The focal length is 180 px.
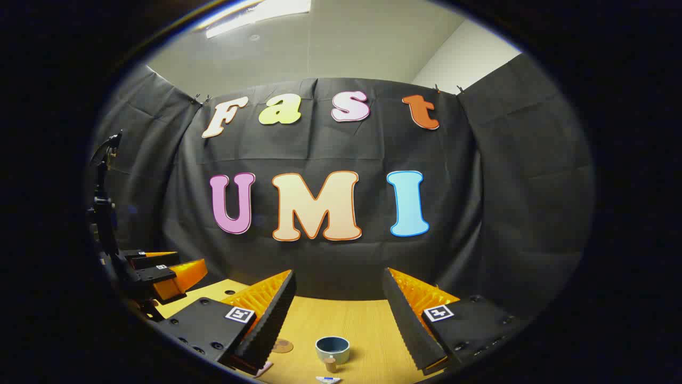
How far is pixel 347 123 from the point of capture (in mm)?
775

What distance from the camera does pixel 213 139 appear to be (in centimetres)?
69.5

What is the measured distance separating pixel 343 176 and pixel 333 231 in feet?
0.841

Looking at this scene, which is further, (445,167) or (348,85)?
(348,85)

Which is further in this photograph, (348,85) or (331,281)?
(348,85)

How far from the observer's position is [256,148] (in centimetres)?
70.3

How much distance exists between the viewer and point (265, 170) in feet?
2.294

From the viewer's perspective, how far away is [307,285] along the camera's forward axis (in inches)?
24.89

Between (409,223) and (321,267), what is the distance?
41.7 cm

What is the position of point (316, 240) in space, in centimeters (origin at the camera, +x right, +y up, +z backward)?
(-10.2, -20.0, -66.2)

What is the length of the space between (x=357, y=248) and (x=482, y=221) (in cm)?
64.4

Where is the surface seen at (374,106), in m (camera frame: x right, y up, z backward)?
(0.178, 0.556, -0.799)

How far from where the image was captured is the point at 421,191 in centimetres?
68.2

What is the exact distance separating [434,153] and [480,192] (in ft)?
1.113

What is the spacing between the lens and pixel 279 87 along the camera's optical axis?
2.518 feet

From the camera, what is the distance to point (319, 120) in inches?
30.81

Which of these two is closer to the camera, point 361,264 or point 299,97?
point 361,264
